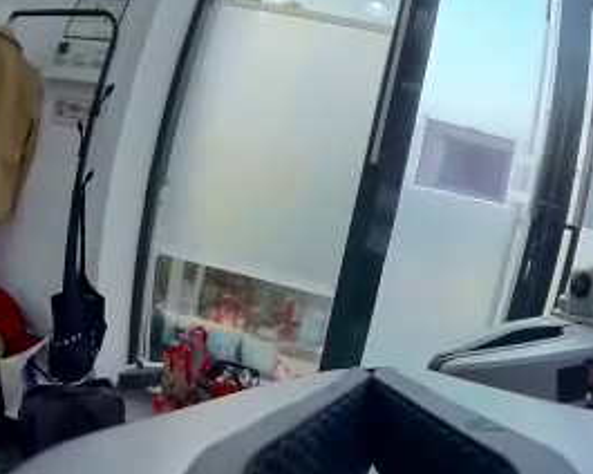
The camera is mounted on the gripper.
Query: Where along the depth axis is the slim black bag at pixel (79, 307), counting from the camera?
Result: Depth: 3.6 feet.
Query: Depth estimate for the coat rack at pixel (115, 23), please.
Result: 3.3 feet.
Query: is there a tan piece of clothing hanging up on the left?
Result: yes, a tan garment is hanging at the left edge.
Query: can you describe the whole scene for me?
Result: the view is tilted and a bit blurry, with tall frosted panels in dark frames taking up most of the background. on the left there's a black rack with a tan garment and a dark bag by a white wall, and some red and tan bags sit on the floor by the glass. grey and black equipment fills the bottom of the view and part of the right side.
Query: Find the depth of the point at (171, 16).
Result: I'd estimate 4.2 feet.
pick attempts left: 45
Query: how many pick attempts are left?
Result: there are 45 pick attempts left.
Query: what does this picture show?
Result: it shows a tilted view of a room corner with tall frosted glass panels, a rack with things hanging on it, and some bags on the floor.
